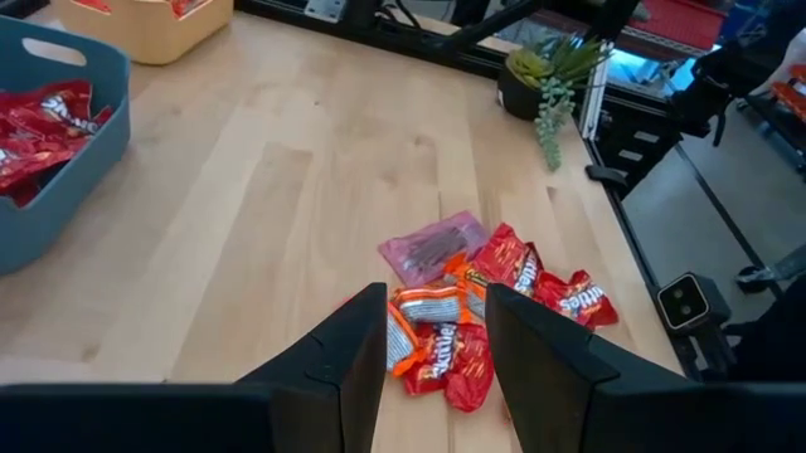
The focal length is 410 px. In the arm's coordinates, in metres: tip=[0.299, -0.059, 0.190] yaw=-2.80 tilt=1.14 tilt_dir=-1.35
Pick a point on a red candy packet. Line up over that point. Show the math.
Red candy packet: pixel (455, 369)
Going straight down, the gripper lands: below the image
Offset right in the image ~ 0.075 m
Offset up in the image ~ 0.075 m
Image right, in the arm's axes = (cos(yaw), sin(yaw)) = (cos(-2.80), sin(-2.80)) = (-0.942, -0.335)
Image up, in the arm's axes = (-sin(yaw), cos(yaw)) = (0.335, -0.942)
Move = offset right * image right + offset up * image up = 0.075 * (-0.942, -0.335) + 0.075 * (0.335, -0.942) = (-0.046, -0.096) m
Target = tip + move = (0.299, -0.059) + (-0.046, -0.096) = (0.253, -0.155) m
Distance to move = sqrt((-0.046)**2 + (-0.096)**2) = 0.106 m
Already lined up (within 0.02 m)? 0.106 >= 0.02, so no
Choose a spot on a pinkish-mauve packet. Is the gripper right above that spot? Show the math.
Pinkish-mauve packet: pixel (418, 252)
Going straight down, the gripper lands: below the image
Offset right in the image ~ 0.050 m
Offset up in the image ~ 0.189 m
Image right, in the arm's axes = (cos(yaw), sin(yaw)) = (cos(-2.80), sin(-2.80)) = (-0.942, -0.335)
Image up, in the arm's axes = (-sin(yaw), cos(yaw)) = (0.335, -0.942)
Move = offset right * image right + offset up * image up = 0.050 * (-0.942, -0.335) + 0.189 * (0.335, -0.942) = (0.016, -0.195) m
Target = tip + move = (0.299, -0.059) + (0.016, -0.195) = (0.315, -0.254) m
Distance to move = sqrt(0.016**2 + (-0.195)**2) = 0.196 m
Lined up (within 0.02 m)? 0.196 >= 0.02, so no
